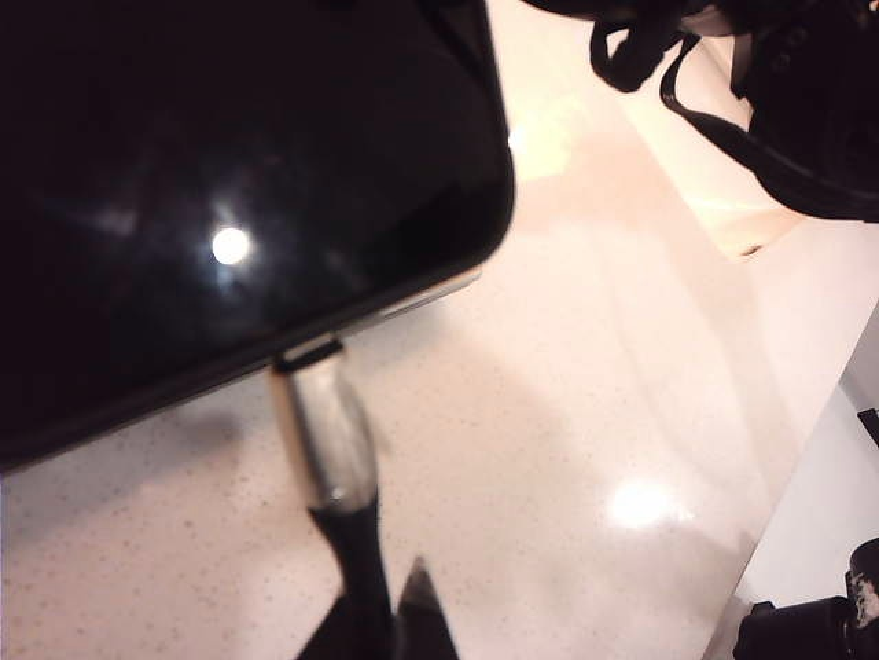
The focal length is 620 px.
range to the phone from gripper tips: 2.6 in
